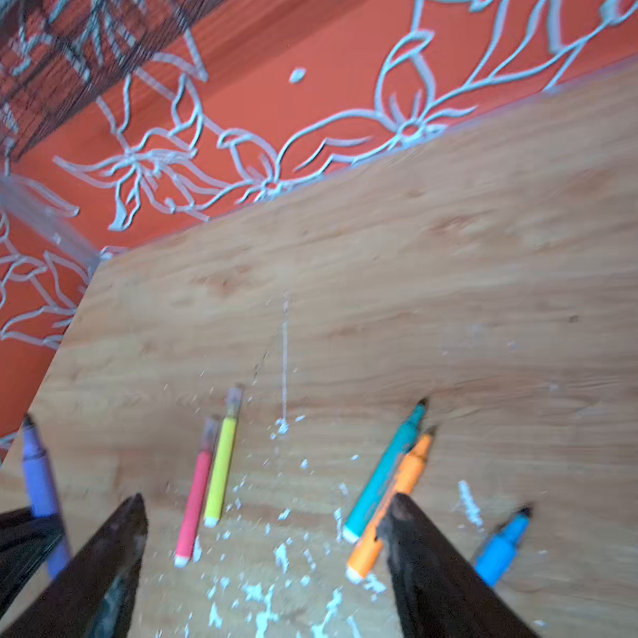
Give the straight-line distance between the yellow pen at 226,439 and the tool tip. The yellow pen at 226,439 is 31.2 cm away.
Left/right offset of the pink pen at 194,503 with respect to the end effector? 7.2 cm left to line up with the pink pen at 194,503.
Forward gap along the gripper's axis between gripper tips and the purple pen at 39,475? About 9.6 cm along the axis.
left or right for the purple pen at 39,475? For the purple pen at 39,475, it's left.
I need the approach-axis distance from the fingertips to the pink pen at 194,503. Roughly 18.7 cm.
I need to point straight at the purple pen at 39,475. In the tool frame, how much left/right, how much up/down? To center the purple pen at 39,475 on the tool axis, the gripper moves 14.0 cm left and 10.0 cm down.
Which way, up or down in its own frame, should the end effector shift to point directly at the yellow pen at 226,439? In gripper coordinates, pointing straight at the yellow pen at 226,439 requires the gripper to move down.
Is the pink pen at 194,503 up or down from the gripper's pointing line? For pointing at the pink pen at 194,503, the required vertical shift in gripper coordinates is down.
